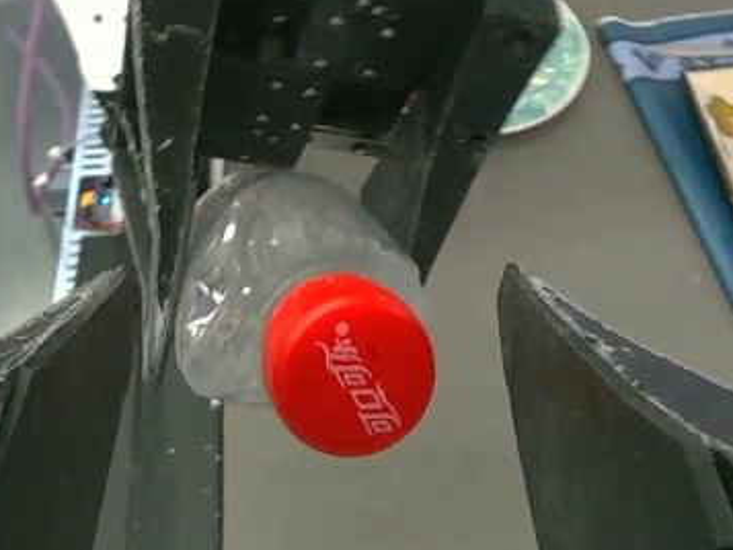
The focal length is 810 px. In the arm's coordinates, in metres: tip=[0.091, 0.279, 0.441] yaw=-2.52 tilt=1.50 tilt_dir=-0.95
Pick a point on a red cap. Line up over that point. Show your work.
Red cap: at (350, 356)
Where the gripper would land: (318, 288)
Error right in the picture: about 0.005 m
Error up in the picture: about -0.016 m
Picture right, in the arm's axes = (cos(yaw), sin(yaw)) = (cos(-2.52), sin(-2.52)) = (-0.813, -0.582)
Picture up, in the arm's axes = (-sin(yaw), cos(yaw)) = (0.582, -0.813)
Move = error right * picture right + error up * picture up = 0.005 * (-0.813, -0.582) + (-0.016) * (0.582, -0.813) = (-0.013, 0.010) m
New position = tip + move = (0.091, 0.279) + (-0.013, 0.010) = (0.078, 0.289) m
Distance to move = sqrt((-0.013)^2 + 0.010^2) = 0.016 m
Lined up before the move (within 0.02 m)? 0.016 < 0.02, so yes
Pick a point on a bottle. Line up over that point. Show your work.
Bottle: at (300, 300)
Where the gripper would land: (318, 288)
Error right in the picture: about -0.004 m
Error up in the picture: about -0.007 m
Picture right, in the arm's axes = (cos(yaw), sin(yaw)) = (cos(-2.52), sin(-2.52)) = (-0.813, -0.582)
Picture up, in the arm's axes = (-sin(yaw), cos(yaw)) = (0.582, -0.813)
Move = error right * picture right + error up * picture up = -0.004 * (-0.813, -0.582) + (-0.007) * (0.582, -0.813) = (-0.001, 0.008) m
New position = tip + move = (0.091, 0.279) + (-0.001, 0.008) = (0.090, 0.287) m
Distance to move = sqrt((-0.001)^2 + 0.008^2) = 0.008 m
Lined up before the move (within 0.02 m)? 0.008 < 0.02, so yes
